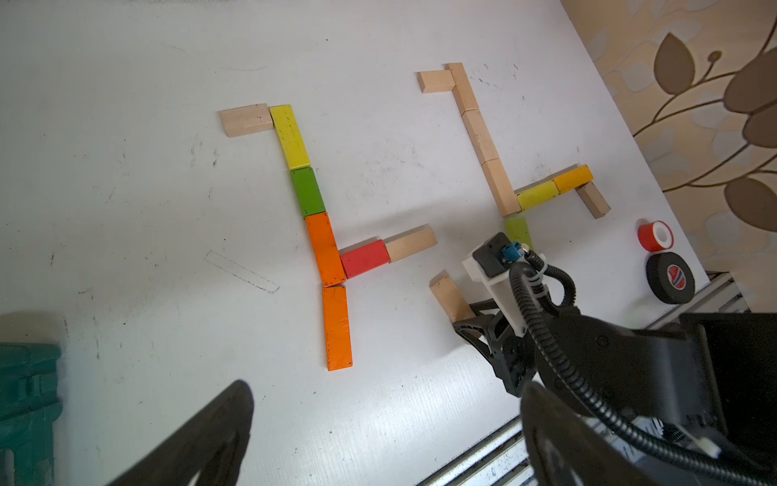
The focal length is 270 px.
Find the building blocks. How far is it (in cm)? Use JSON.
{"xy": [326, 248], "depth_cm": 34.0}
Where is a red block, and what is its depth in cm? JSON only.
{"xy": [365, 258], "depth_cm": 34.8}
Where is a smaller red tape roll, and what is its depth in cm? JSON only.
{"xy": [654, 235], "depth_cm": 47.9}
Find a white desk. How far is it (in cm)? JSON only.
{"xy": [125, 190], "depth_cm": 31.2}
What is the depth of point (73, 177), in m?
0.302
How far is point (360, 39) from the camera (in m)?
0.449
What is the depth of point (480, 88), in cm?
49.1
